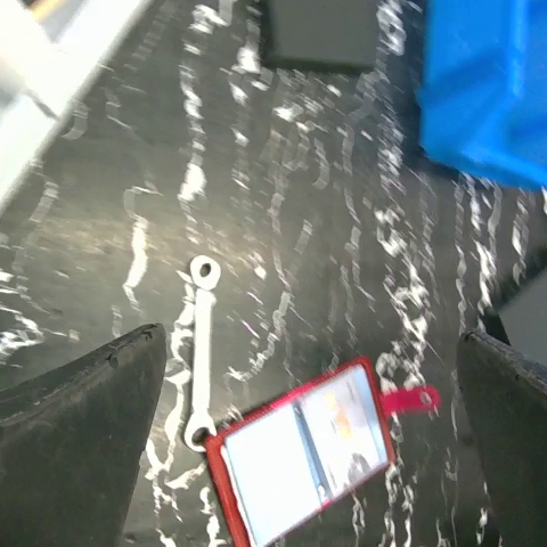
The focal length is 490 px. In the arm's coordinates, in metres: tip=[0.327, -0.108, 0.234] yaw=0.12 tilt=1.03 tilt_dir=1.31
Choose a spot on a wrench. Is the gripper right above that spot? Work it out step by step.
Wrench: pixel (206, 272)
Spot straight below the gripper: (138, 315)
Error right in the picture ≈ 0.048 m
Error up in the picture ≈ 0.031 m
Picture right, in the arm's axes = (cos(yaw), sin(yaw)) = (cos(0.12), sin(0.12)) = (0.993, 0.120)
Picture up, in the arm's axes = (-sin(yaw), cos(yaw)) = (-0.120, 0.993)
Move = error right * picture right + error up * picture up = 0.048 * (0.993, 0.120) + 0.031 * (-0.120, 0.993) = (0.044, 0.037) m
Target = tip + move = (0.327, -0.108) + (0.044, 0.037) = (0.371, -0.071) m
Length of the move = sqrt(0.044^2 + 0.037^2) = 0.057 m
Lined up (within 0.02 m)? 0.057 >= 0.02, so no
